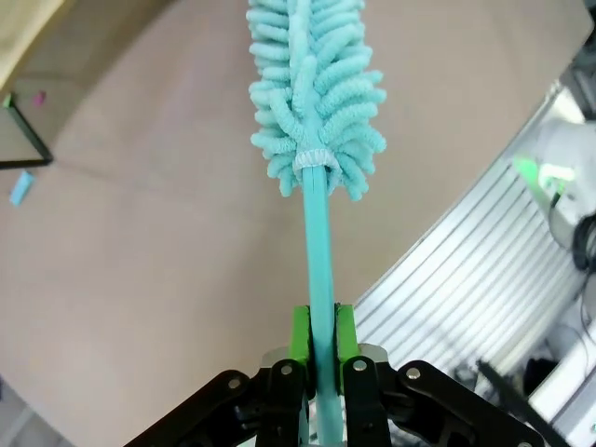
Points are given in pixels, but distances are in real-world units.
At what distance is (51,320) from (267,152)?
0.442 meters

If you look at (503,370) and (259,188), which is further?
(503,370)

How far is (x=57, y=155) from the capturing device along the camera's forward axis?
0.334 metres

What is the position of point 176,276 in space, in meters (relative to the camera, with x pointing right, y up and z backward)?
(-0.148, -0.055, -0.378)

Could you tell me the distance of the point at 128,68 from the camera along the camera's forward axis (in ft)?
1.066

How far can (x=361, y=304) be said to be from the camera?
56.4cm

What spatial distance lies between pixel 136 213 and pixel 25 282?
21.9cm

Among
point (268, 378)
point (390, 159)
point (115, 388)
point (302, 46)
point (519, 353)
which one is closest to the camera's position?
point (268, 378)

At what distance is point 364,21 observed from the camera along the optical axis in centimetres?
33.9

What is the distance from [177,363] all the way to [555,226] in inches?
29.14

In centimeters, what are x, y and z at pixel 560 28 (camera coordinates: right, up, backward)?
(41.7, 32.5, -35.6)

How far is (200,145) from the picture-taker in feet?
1.154

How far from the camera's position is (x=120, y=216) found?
35.8cm

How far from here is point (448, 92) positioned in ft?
1.193

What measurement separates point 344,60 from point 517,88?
0.386 m

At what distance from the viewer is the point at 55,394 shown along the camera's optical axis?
0.394 m

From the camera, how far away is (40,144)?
32.7 cm

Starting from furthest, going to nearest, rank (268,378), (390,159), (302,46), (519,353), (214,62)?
(519,353) → (390,159) → (214,62) → (302,46) → (268,378)

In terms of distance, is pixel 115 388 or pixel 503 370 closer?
pixel 115 388

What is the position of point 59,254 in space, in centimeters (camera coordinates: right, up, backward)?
(-31.3, -3.3, -35.7)

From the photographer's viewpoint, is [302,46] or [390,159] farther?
[390,159]

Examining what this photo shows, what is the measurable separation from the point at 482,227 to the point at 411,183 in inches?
10.79

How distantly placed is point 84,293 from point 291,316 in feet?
0.894
